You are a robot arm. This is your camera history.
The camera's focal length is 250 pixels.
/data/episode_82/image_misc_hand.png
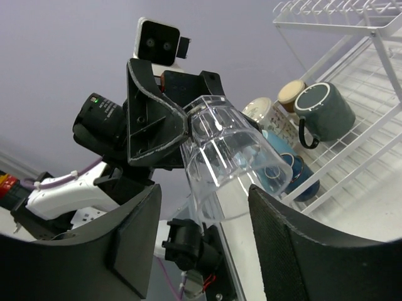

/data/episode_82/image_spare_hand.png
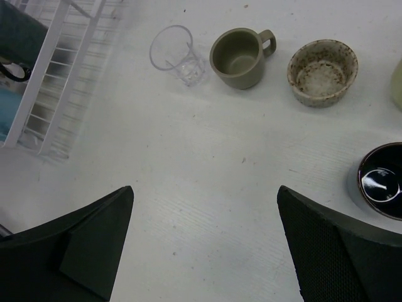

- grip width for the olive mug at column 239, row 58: 0.07 m
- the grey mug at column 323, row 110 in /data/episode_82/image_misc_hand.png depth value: 0.44 m
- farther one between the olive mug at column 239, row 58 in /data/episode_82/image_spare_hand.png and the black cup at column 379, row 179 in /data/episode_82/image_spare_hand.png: the olive mug
